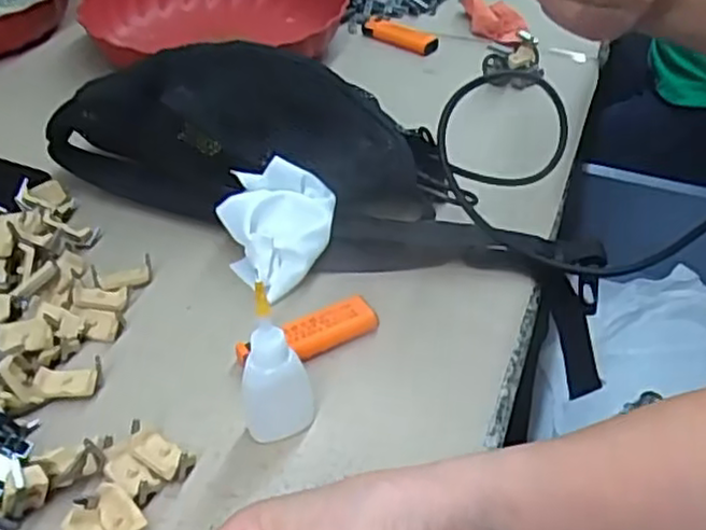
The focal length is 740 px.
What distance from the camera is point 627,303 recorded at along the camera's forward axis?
816 millimetres

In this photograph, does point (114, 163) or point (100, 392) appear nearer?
point (100, 392)

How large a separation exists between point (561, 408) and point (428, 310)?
1.101 ft

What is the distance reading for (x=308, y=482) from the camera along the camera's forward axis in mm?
357

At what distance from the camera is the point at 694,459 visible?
0.310 m

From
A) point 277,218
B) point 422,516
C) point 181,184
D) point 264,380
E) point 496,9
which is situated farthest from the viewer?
point 496,9

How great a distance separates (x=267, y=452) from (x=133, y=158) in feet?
0.839

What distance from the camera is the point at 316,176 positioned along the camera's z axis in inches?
19.12

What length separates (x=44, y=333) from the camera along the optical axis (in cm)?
40.5

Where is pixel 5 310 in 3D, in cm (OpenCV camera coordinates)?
(-20.3, 2.7, 43.6)

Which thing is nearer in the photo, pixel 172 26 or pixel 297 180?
pixel 297 180

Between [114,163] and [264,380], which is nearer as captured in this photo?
[264,380]

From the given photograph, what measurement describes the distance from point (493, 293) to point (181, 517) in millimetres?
228

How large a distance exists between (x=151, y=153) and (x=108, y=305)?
0.121 metres

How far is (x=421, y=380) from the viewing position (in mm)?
412

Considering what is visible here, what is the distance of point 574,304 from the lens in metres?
0.484

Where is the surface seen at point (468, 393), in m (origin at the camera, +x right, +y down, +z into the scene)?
(0.063, 0.070, 0.408)

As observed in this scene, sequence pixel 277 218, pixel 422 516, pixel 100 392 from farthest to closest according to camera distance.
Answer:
pixel 277 218 → pixel 100 392 → pixel 422 516

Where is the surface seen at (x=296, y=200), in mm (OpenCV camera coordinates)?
(-35, -40, 466)

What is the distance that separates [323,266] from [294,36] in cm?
41.3

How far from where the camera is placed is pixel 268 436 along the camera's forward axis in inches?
14.67

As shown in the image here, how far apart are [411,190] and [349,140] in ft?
0.174

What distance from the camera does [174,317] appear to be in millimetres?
447
